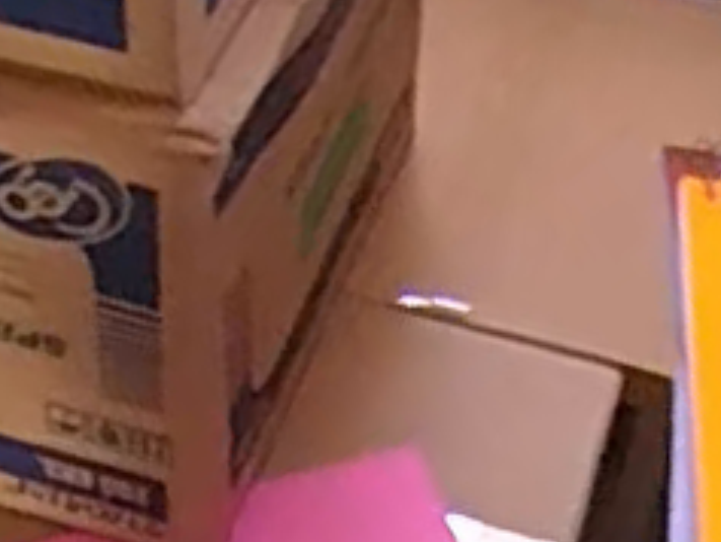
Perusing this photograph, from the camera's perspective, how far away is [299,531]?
936 millimetres

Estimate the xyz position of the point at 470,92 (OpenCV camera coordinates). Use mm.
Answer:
(81, -132, 1284)

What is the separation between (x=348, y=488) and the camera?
948 millimetres

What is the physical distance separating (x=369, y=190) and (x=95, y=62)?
36.4cm

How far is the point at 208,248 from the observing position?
0.818 m

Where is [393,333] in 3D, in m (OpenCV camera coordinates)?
(0.021, 0.039, 1.081)

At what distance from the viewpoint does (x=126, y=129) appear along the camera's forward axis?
29.99 inches

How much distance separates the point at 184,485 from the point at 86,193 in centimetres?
19.6

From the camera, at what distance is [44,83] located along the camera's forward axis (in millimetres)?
768

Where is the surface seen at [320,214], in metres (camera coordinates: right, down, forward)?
(-0.023, -0.032, 0.996)

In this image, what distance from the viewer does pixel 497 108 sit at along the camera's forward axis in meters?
1.281

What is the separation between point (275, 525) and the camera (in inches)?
36.82

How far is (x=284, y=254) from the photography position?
0.946 m

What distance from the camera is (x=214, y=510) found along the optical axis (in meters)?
0.936

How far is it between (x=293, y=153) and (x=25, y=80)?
171mm
